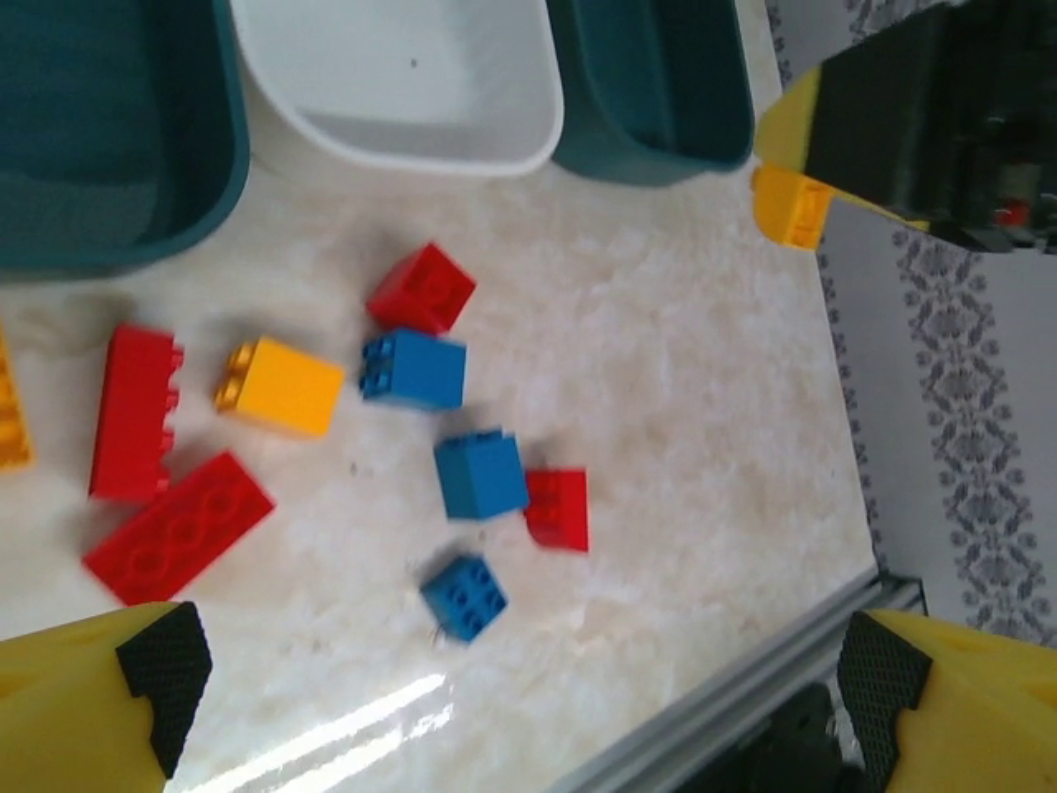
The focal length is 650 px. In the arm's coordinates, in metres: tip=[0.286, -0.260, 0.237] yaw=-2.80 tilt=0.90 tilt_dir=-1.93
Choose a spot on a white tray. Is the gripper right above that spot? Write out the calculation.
White tray: pixel (415, 85)
Going straight down, the gripper lands at: (193, 568)
Error right in the picture ~ 0.092 m
Error up in the picture ~ 0.257 m
Picture right, in the arm's axes = (cos(yaw), sin(yaw)) = (cos(-2.80), sin(-2.80)) = (-0.942, -0.335)
Picture up, in the arm's axes = (-sin(yaw), cos(yaw)) = (0.335, -0.942)
Move = error right * picture right + error up * picture up = 0.092 * (-0.942, -0.335) + 0.257 * (0.335, -0.942) = (-0.001, -0.273) m
Goal = tip + move = (0.286, -0.260) + (-0.001, -0.273) = (0.285, -0.533) m
Length of the move = sqrt((-0.001)**2 + (-0.273)**2) = 0.273 m
Lined up (within 0.02 m)? 0.273 >= 0.02, so no
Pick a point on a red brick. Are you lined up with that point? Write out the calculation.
Red brick: pixel (421, 289)
Going straight down, the gripper lands at: (193, 568)
Error right in the picture ~ 0.084 m
Error up in the picture ~ 0.125 m
Picture right, in the arm's axes = (cos(yaw), sin(yaw)) = (cos(-2.80), sin(-2.80)) = (-0.942, -0.335)
Picture up, in the arm's axes = (-sin(yaw), cos(yaw)) = (0.335, -0.942)
Move = error right * picture right + error up * picture up = 0.084 * (-0.942, -0.335) + 0.125 * (0.335, -0.942) = (-0.037, -0.146) m
Goal = tip + move = (0.286, -0.260) + (-0.037, -0.146) = (0.249, -0.406) m
Length of the move = sqrt((-0.037)**2 + (-0.146)**2) = 0.151 m
Lined up (within 0.02 m)? 0.151 >= 0.02, so no
